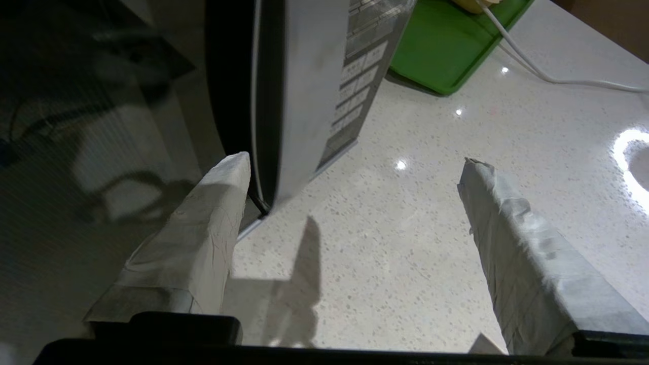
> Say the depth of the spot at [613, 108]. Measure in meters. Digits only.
0.50
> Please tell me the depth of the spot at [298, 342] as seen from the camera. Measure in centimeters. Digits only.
26
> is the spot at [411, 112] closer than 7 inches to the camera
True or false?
False
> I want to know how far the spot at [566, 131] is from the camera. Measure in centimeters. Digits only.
46
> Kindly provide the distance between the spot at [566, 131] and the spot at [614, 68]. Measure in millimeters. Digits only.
231
